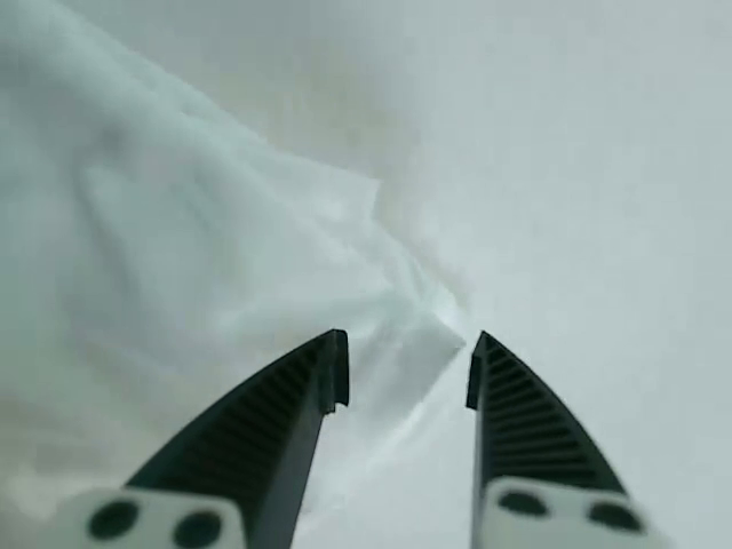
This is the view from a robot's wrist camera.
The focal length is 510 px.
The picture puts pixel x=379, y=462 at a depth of 189 millimetres.
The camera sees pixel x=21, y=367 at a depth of 172 millimetres.
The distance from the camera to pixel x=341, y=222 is 160 millimetres.
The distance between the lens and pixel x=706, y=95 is 152 millimetres.
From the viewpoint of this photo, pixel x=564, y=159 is 157 millimetres away.
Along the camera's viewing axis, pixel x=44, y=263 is 162 millimetres out.
